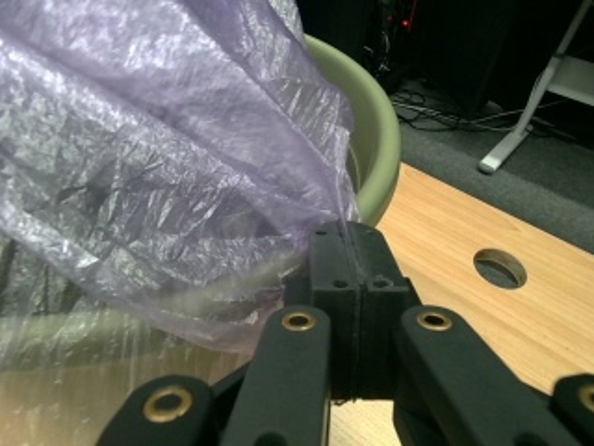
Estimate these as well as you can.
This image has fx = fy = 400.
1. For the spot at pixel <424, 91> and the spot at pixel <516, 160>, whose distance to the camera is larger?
I think the spot at pixel <424, 91>.
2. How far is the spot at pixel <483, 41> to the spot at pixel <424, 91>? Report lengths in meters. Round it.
Estimated: 0.5 m.
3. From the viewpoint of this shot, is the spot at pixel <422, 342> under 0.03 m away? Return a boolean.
false
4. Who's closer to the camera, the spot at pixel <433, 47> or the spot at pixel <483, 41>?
Pretty sure it's the spot at pixel <483, 41>.
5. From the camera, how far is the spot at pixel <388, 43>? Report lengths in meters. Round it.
I'd say 1.8 m.
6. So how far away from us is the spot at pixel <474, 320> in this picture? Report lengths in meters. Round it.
Roughly 0.3 m from the viewpoint.
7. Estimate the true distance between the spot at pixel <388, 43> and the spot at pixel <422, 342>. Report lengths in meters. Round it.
I'd say 2.0 m.
